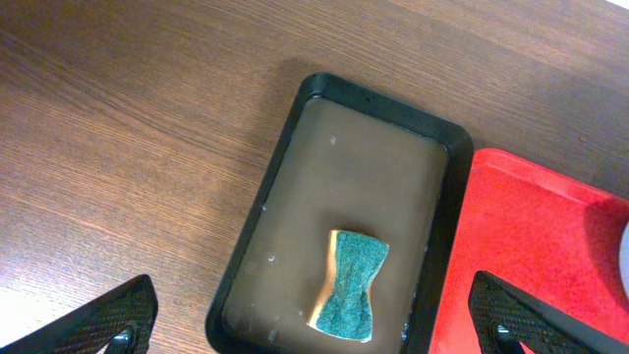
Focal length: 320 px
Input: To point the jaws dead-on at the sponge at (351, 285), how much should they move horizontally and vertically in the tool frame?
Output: right by 0.031 meters and down by 0.143 meters
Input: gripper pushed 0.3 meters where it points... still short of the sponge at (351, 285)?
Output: no
